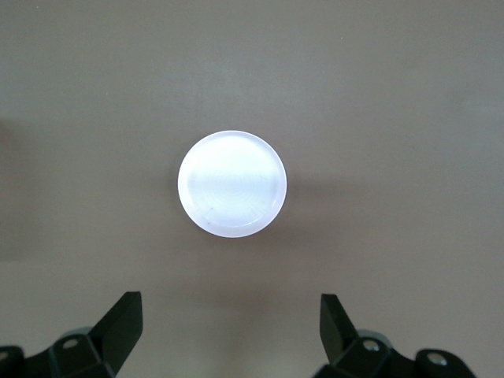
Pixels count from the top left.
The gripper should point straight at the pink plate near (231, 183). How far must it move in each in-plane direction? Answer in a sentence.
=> Pointing the fingers straight at the pink plate near (231, 183) calls for a shift of 2.4 cm to the left and 3.0 cm up.
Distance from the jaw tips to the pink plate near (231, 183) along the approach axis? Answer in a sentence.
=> The along-axis distance from the fingertips to the pink plate near (231, 183) works out to 36.9 cm.
